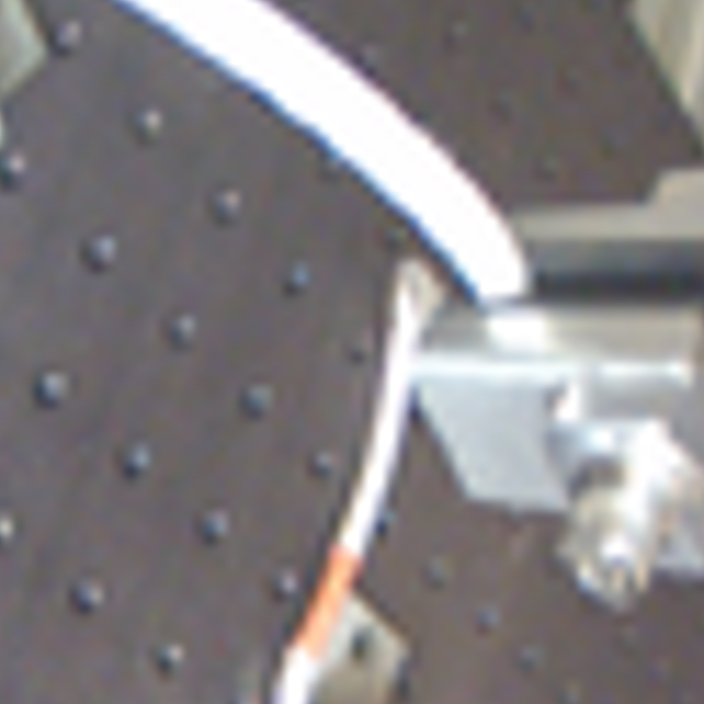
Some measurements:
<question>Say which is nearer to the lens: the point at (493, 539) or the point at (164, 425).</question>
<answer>The point at (164, 425) is closest.</answer>
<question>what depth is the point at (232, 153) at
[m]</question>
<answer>Looks like 0.273 meters.</answer>
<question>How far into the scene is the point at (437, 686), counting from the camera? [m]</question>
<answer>I'd estimate 0.327 meters.</answer>
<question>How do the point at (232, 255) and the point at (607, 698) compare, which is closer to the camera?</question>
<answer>Closer: the point at (232, 255)</answer>
